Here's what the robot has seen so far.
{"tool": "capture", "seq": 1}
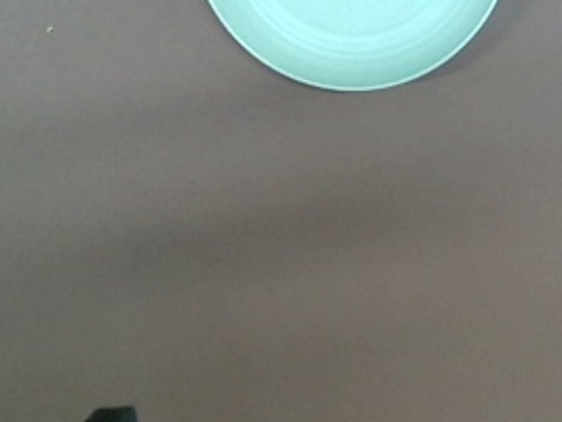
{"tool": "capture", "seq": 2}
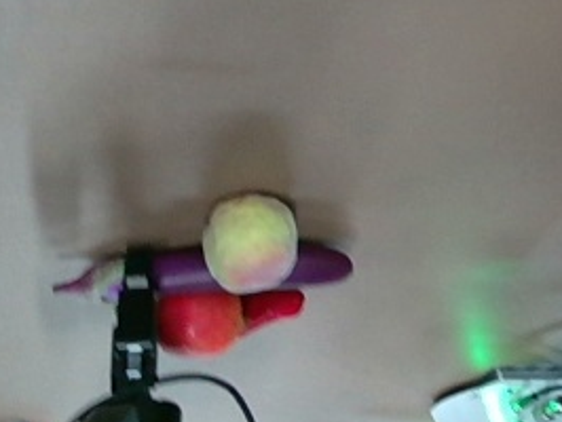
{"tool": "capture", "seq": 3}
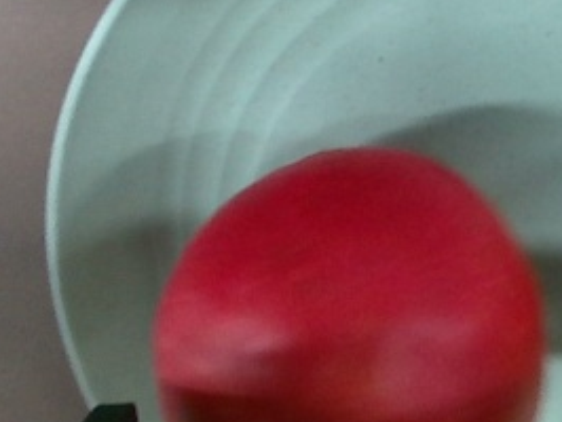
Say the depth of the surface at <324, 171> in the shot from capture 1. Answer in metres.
About 0.631 metres

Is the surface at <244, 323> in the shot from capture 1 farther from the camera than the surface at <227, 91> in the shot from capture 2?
Yes

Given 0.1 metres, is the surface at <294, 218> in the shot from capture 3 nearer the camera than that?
No

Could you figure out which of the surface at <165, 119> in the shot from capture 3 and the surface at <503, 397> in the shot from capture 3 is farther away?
The surface at <165, 119> in the shot from capture 3

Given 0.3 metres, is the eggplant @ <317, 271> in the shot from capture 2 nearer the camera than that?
No

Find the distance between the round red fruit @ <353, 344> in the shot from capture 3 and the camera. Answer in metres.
About 0.138 metres

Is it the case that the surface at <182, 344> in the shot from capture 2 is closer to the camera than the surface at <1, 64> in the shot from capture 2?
No

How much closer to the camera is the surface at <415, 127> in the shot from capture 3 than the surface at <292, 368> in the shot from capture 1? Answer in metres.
0.503 metres

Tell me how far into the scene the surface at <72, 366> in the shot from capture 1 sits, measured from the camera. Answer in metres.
About 0.732 metres

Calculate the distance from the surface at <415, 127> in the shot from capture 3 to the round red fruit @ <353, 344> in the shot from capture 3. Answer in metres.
About 0.068 metres

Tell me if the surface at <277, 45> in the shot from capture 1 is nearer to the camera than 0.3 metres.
No

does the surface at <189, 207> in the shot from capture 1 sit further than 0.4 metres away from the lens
Yes

